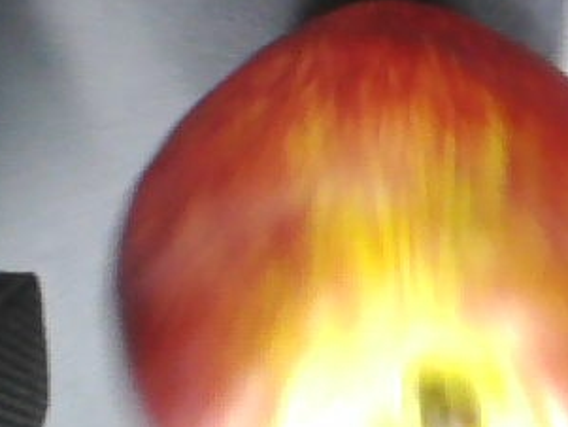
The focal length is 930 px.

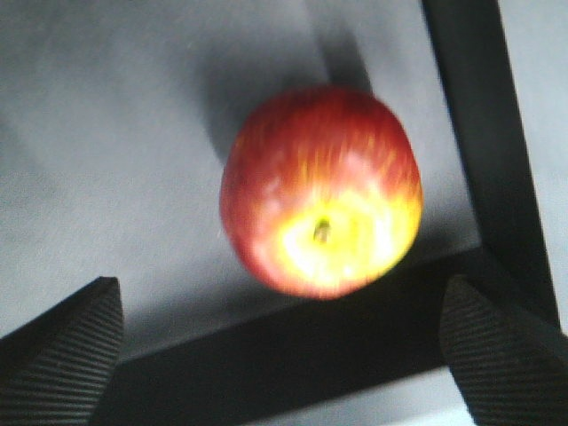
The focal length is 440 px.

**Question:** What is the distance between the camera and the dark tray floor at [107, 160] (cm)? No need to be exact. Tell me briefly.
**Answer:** It's about 21 cm away.

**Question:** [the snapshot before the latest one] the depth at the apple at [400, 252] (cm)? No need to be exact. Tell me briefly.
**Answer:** 10 cm from the camera.

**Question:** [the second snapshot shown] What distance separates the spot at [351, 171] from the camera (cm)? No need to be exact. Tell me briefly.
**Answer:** I'd estimate 13 cm.

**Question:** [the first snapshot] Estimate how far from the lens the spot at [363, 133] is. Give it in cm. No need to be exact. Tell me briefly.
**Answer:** Approximately 10 cm.

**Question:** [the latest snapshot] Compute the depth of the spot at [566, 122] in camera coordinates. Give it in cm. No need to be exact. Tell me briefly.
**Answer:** Its depth is about 14 cm.

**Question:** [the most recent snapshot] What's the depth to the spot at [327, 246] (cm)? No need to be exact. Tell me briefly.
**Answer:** About 14 cm.

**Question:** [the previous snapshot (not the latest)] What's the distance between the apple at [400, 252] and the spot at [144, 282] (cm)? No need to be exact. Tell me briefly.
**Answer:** Around 3 cm.

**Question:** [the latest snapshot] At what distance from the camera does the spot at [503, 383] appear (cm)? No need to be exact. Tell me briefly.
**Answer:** It's roughly 9 cm from the lens.

